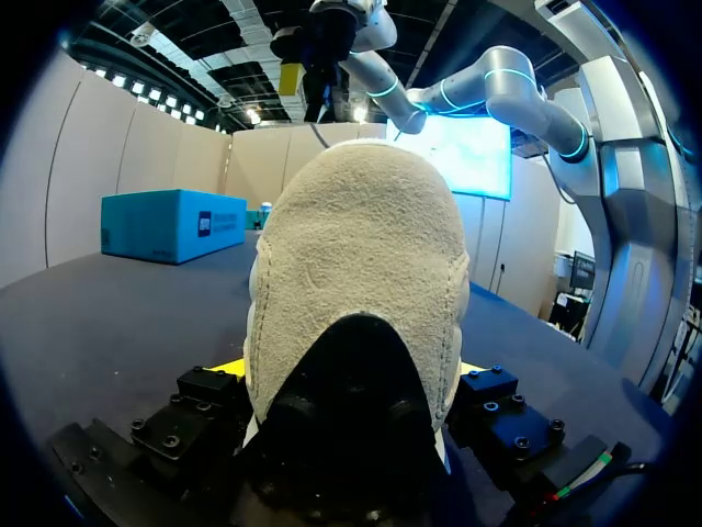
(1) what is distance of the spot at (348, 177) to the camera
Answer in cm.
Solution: around 7.4 cm
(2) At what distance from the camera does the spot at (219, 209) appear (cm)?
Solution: around 49.4 cm
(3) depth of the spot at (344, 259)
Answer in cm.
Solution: around 7.0 cm
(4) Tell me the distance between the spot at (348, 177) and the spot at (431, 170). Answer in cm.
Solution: around 3.2 cm
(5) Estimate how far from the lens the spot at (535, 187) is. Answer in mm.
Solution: around 1829 mm
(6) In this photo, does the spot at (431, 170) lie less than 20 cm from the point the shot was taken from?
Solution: yes
